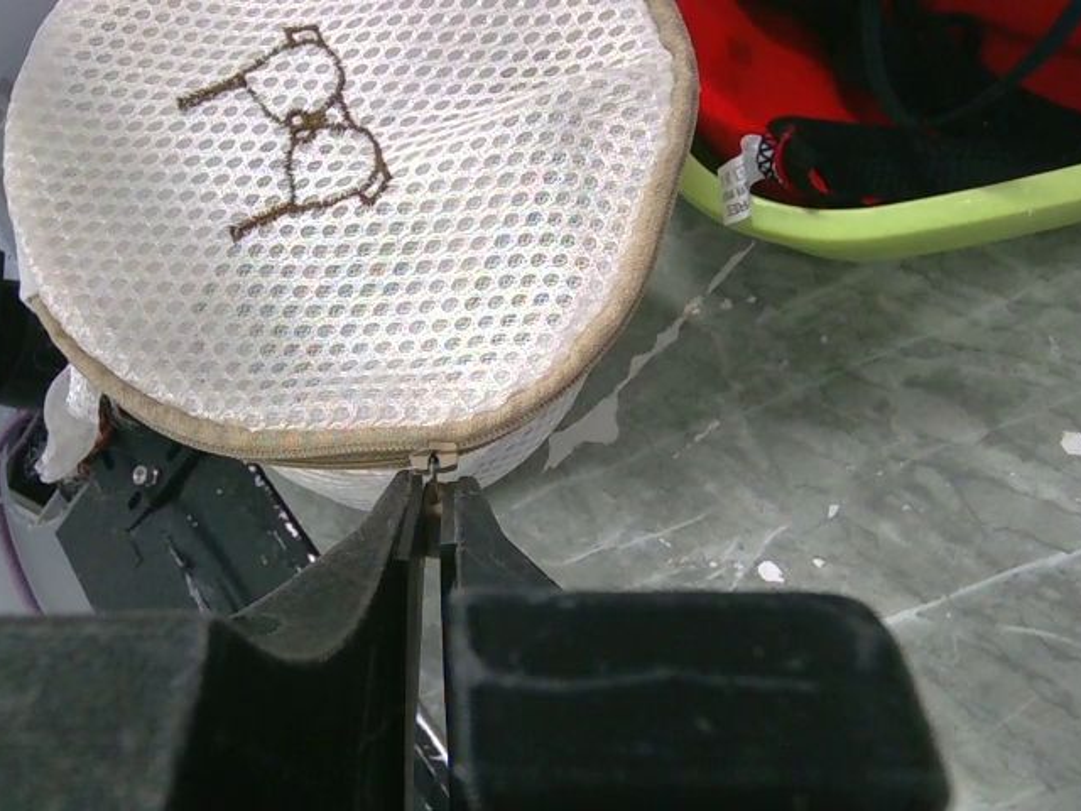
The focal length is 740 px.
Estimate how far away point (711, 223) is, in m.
0.279
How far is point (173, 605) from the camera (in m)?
0.359
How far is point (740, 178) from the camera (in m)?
0.185
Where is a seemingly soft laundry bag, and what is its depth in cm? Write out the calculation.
Location: (328, 220)
Edge pixels: (19, 253), (654, 253)
Span in the image = 654 − 19 = 635 px
Physical span ≈ 13.8 cm
Depth = focal length × physical span / span in the image = 740 × 13.8 / 635 = 16.1 cm
